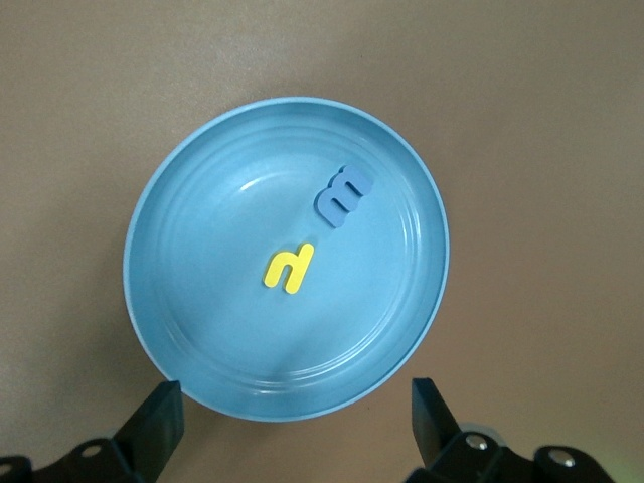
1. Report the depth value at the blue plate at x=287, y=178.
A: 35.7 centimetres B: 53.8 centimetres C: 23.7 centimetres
C: 23.7 centimetres
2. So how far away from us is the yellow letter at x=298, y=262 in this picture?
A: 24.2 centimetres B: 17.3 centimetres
A: 24.2 centimetres
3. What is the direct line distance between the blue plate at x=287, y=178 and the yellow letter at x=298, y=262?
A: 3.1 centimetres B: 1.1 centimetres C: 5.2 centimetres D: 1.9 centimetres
C: 5.2 centimetres
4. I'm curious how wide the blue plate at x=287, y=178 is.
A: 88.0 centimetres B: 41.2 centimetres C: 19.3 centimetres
C: 19.3 centimetres
